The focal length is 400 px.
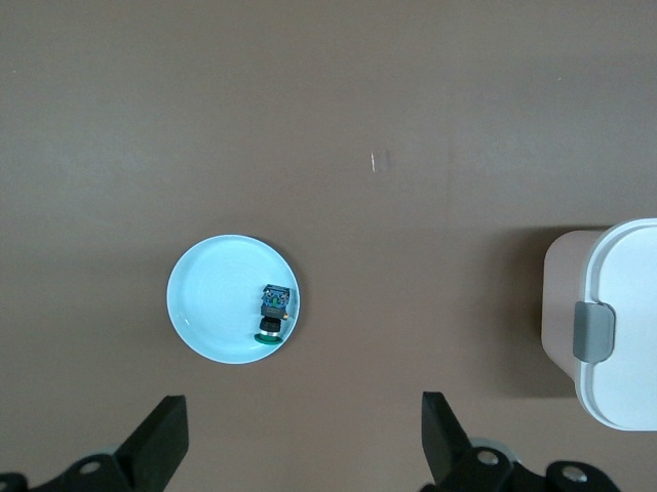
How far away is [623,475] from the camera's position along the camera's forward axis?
1.976 ft

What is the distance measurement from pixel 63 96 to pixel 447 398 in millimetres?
685

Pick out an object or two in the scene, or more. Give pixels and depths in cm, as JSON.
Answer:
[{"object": "plate", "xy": [210, 308], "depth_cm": 56.8}]

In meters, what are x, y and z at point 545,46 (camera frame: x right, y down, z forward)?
(0.284, -0.271, 0.523)

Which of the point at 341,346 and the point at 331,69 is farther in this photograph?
the point at 341,346

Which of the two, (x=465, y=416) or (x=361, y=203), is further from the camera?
(x=465, y=416)

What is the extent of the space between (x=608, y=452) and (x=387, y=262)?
448 mm

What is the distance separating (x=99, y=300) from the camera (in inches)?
22.38

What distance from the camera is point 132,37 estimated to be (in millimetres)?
522

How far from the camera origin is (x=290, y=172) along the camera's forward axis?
545 mm

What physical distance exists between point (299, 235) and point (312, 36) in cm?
26.5

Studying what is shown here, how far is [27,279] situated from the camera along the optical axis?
56.5cm

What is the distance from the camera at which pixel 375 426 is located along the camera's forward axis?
23.34 inches

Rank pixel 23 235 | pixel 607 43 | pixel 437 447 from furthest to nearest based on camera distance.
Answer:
pixel 23 235 > pixel 607 43 > pixel 437 447

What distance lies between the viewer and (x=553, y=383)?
584 mm

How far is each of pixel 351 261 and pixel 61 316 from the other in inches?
16.84

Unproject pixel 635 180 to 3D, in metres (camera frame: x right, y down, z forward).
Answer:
(0.421, -0.096, 0.546)

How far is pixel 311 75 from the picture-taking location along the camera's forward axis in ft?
1.732
